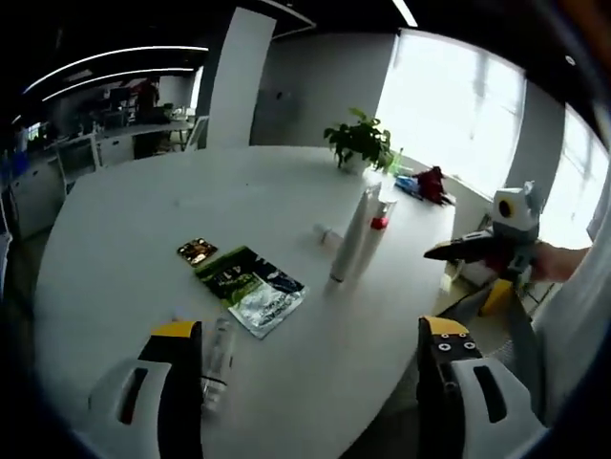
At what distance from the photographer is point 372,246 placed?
313 millimetres

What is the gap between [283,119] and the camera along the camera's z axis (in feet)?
9.961

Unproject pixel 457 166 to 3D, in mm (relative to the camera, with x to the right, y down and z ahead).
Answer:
(1713, -721, 1801)

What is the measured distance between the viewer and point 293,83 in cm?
268.9

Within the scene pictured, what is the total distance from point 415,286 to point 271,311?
0.304 m

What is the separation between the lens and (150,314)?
200 millimetres

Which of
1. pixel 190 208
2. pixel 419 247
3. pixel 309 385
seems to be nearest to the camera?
pixel 309 385

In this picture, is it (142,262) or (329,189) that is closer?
(142,262)

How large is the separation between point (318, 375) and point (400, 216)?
633 millimetres

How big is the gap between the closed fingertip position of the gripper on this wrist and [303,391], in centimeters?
14.9

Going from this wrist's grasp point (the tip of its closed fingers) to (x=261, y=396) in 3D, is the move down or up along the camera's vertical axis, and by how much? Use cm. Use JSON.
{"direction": "down", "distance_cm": 13.6}

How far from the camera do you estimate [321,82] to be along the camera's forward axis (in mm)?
2432

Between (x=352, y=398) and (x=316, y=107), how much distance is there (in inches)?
125.07

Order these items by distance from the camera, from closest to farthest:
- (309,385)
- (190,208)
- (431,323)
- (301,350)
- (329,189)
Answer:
(431,323) → (309,385) → (301,350) → (190,208) → (329,189)

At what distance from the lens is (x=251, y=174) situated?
0.718m

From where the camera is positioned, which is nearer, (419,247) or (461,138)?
(419,247)

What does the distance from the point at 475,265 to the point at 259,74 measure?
3689mm

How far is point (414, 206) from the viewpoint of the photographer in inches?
33.96

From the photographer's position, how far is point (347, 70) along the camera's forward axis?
2.135m

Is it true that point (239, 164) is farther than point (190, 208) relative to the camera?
Yes

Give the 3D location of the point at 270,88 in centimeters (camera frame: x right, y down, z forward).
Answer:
(-70.9, -254.2, 297.1)

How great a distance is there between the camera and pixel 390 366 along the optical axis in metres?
0.221

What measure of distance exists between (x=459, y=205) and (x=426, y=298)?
2.097 metres

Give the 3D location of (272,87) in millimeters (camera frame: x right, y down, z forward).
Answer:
(-668, -2534, 2938)

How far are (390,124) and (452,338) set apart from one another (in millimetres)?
2679

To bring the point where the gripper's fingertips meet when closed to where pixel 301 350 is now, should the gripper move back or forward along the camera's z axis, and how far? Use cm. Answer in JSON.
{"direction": "forward", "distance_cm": 10.5}

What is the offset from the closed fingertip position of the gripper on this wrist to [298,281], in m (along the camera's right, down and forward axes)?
(-0.017, 0.037, 0.208)
